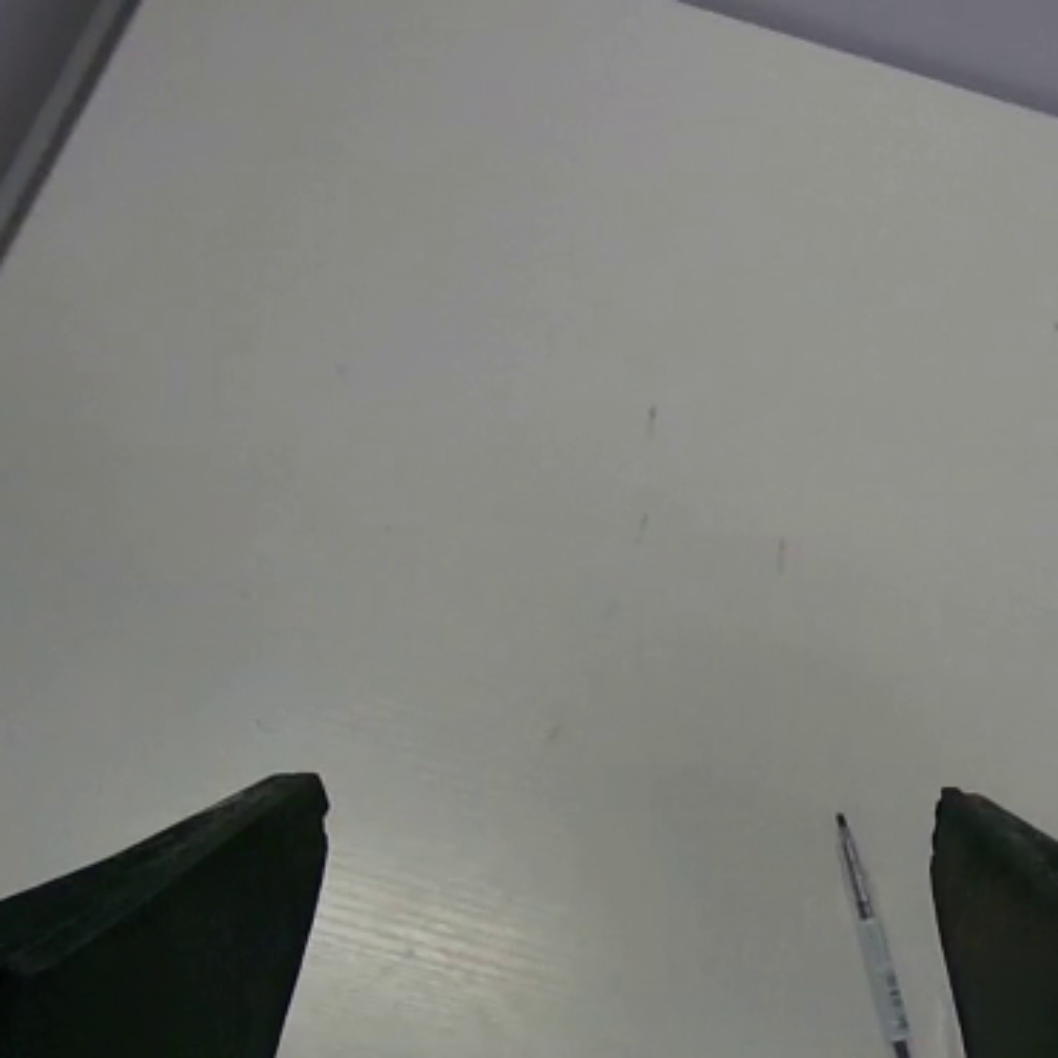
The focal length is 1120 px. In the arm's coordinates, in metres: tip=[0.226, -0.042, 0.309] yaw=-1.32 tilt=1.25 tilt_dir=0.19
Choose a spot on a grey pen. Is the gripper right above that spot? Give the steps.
Grey pen: pixel (879, 965)
Going straight down, the gripper lands at: (510, 1003)
Error right in the image ≈ 0.147 m
Error up in the image ≈ 0.018 m
Image right, in the arm's axes = (cos(yaw), sin(yaw)) = (cos(-1.32), sin(-1.32)) = (0.248, -0.969)
Image up, in the arm's axes = (-sin(yaw), cos(yaw)) = (0.969, 0.248)
Move = error right × image right + error up × image up = 0.147 × (0.248, -0.969) + 0.018 × (0.969, 0.248) = (0.054, -0.138) m
Goal = tip + move = (0.226, -0.042) + (0.054, -0.138) = (0.280, -0.180) m
Length of the move = √(0.054² + (-0.138)²) = 0.148 m
Lined up (within 0.02 m)? 0.148 ≥ 0.02, so no
